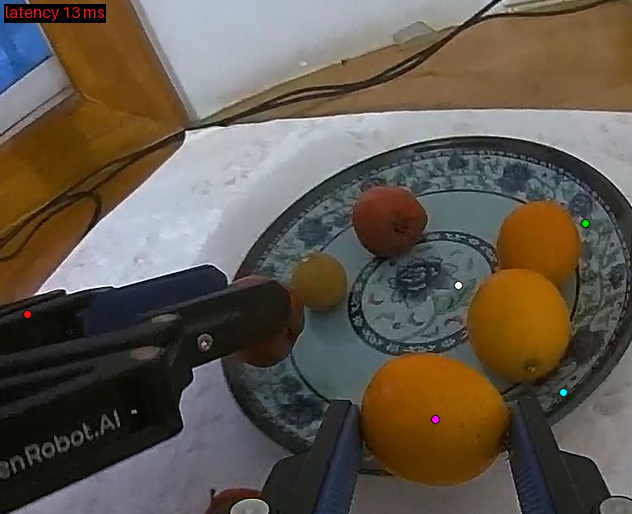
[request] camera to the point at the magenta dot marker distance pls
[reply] About 10.6cm
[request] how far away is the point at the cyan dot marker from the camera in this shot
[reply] About 13.8cm
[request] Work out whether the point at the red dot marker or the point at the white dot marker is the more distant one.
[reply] The point at the white dot marker
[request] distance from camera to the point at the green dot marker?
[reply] About 19.0cm
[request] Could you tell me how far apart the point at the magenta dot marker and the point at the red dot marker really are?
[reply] About 13.7cm
